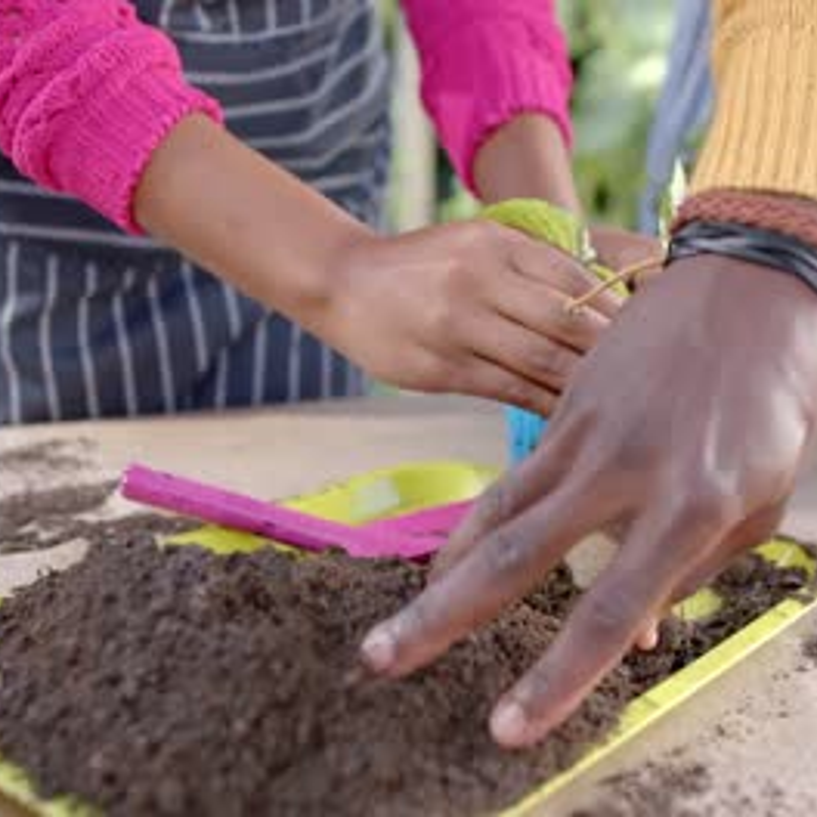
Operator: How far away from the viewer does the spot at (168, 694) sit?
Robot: It's roughly 746 mm from the lens.
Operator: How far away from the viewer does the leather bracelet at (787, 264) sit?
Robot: It's roughly 755 mm from the lens.
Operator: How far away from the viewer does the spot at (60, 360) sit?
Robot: It's roughly 1194 mm from the lens.
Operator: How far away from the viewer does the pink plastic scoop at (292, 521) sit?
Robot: It's roughly 908 mm from the lens.
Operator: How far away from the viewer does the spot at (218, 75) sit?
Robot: It's roughly 1133 mm from the lens.
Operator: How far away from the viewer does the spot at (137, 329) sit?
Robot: It's roughly 1201 mm from the lens.
